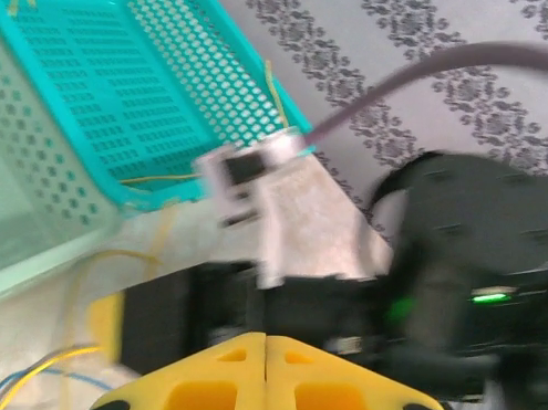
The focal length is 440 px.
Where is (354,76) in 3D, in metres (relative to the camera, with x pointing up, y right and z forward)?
(0.194, 0.122, 0.656)

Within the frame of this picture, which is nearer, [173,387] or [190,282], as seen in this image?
[173,387]

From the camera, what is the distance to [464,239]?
0.14m

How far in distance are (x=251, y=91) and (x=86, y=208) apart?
0.801 feet

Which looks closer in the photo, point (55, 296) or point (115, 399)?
point (115, 399)

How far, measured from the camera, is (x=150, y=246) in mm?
392

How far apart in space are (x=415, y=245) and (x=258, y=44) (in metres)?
0.64

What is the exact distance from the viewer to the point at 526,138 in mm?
572

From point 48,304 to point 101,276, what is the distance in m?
0.05

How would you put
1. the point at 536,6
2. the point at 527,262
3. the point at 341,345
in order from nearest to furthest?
the point at 527,262, the point at 341,345, the point at 536,6

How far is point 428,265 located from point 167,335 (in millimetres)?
122

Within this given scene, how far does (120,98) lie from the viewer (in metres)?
0.46

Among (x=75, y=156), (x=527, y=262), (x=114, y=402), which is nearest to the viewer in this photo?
(x=114, y=402)

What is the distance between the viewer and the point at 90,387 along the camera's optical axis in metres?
0.30

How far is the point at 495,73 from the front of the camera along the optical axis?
1.847ft

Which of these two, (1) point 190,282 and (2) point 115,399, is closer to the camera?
(2) point 115,399

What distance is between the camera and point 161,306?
203 millimetres

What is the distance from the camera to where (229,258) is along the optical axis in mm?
444

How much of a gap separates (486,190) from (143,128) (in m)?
0.38

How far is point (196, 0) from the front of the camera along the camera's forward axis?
0.49 m

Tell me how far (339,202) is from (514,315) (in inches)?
18.78

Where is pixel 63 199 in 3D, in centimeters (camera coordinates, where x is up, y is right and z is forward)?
(0.4, -15.4, 31.4)

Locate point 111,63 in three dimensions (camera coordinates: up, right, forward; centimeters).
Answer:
(16.0, -18.3, 48.2)
